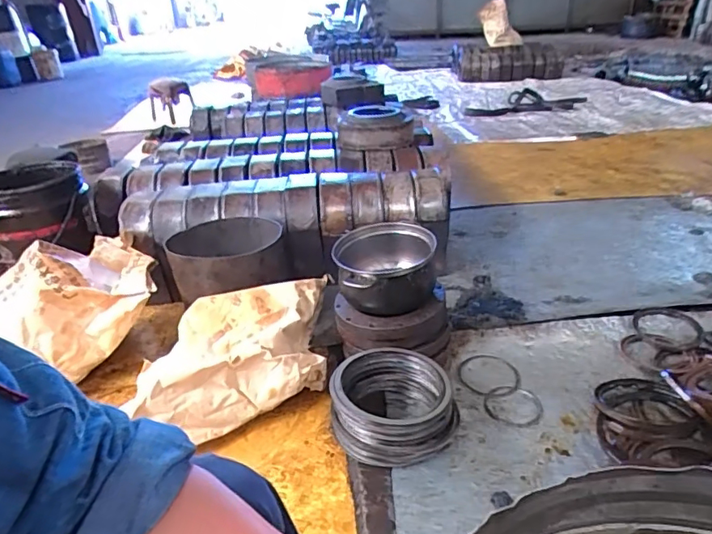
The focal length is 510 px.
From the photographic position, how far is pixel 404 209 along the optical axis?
152.1cm

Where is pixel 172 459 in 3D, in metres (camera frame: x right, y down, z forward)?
(-0.117, 0.123, 0.335)

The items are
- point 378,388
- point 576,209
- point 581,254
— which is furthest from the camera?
point 576,209

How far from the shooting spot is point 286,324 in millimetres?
1065

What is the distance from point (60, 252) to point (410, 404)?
884 mm

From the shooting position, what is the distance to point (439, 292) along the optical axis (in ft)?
3.771

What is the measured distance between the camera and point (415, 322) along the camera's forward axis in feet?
3.356

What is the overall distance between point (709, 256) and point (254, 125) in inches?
81.76

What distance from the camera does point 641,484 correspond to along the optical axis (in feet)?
1.547

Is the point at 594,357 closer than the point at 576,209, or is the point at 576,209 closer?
the point at 594,357

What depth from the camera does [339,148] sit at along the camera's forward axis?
6.312ft

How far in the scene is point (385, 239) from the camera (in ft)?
3.942

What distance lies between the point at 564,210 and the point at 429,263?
124.3cm

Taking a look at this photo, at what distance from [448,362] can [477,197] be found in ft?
5.207

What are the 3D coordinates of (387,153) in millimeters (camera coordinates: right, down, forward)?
(115, -413, 1856)

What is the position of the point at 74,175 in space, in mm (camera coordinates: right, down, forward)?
(-891, -291, 1681)

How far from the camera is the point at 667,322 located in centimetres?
123.3

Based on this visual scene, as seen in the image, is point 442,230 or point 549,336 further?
point 442,230

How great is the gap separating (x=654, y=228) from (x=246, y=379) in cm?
169.0

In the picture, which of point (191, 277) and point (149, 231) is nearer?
point (191, 277)

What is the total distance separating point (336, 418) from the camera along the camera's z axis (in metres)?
0.902

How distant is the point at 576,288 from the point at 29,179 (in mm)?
1704

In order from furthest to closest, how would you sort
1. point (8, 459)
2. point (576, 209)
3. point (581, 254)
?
point (576, 209)
point (581, 254)
point (8, 459)
